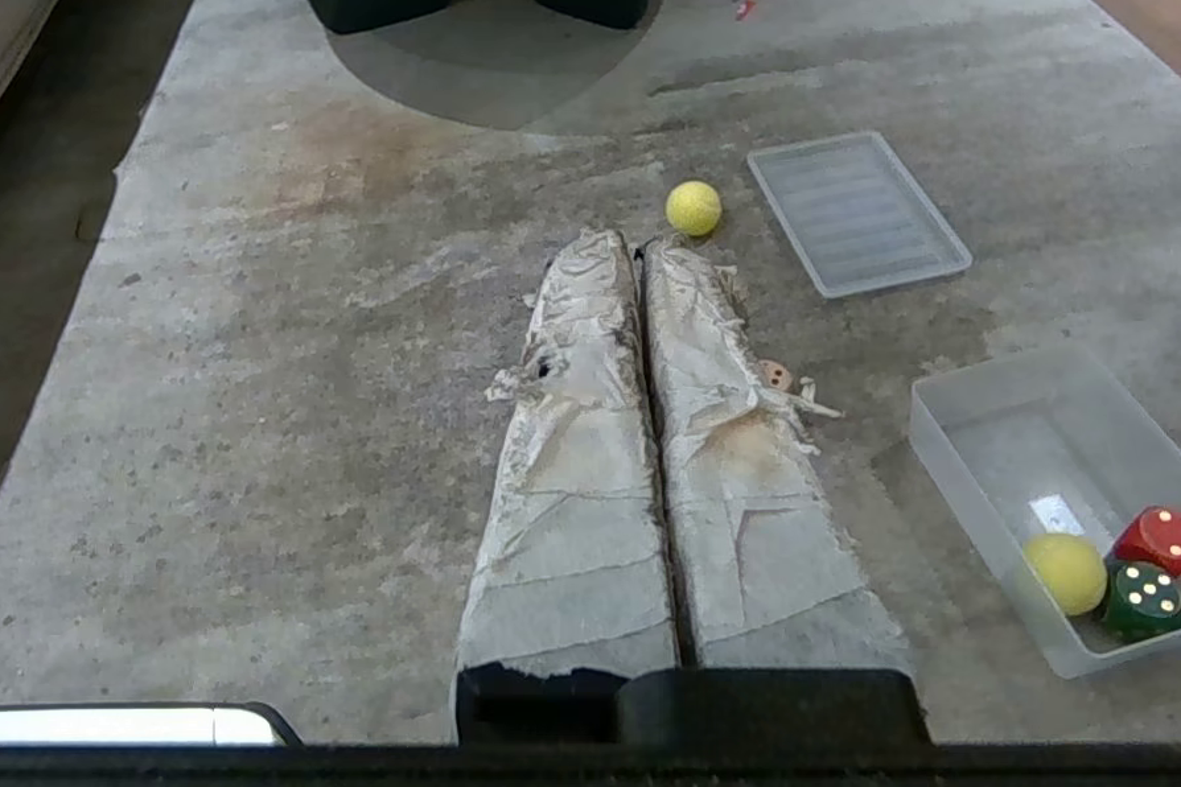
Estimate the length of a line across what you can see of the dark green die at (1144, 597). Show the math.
Real size ≈ 5.9 cm
Edges: (1136, 640), (1151, 565)
Apparent size = √((1151 − 1136)² + (640 − 565)²) = 76 px
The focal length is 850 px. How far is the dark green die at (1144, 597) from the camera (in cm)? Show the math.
Distance from the camera = focal length × real size ÷ apparent size = 850 × 5.9 ÷ 76 = 66.0 cm
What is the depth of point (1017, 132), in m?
1.112
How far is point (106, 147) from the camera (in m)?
1.324
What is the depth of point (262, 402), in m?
0.942
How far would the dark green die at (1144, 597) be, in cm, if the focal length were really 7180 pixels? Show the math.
Distance from the camera = focal length × real size ÷ apparent size = 7180 × 5.9 ÷ 76 = 557.4 cm
